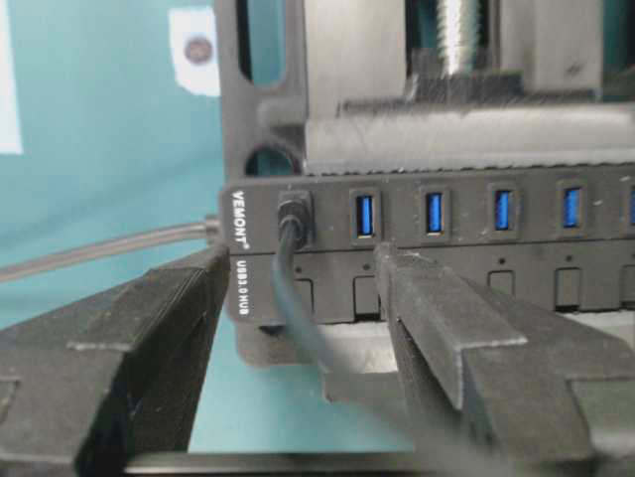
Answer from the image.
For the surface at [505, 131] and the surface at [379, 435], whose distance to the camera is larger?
The surface at [379, 435]
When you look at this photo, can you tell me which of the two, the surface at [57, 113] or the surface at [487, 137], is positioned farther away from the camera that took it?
The surface at [57, 113]
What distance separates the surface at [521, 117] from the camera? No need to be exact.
19 centimetres
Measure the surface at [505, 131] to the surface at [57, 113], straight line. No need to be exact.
16 centimetres
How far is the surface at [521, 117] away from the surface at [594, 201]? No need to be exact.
3 centimetres
